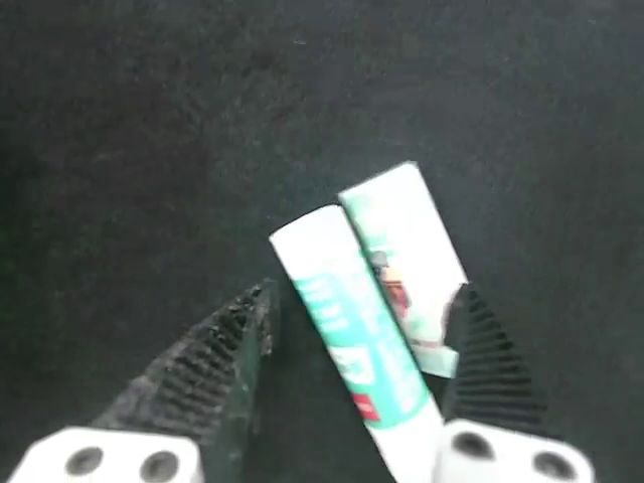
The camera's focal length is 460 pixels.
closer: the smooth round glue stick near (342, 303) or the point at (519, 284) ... the smooth round glue stick near (342, 303)
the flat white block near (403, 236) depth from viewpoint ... 5.5 in
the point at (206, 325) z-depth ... 4.5 in
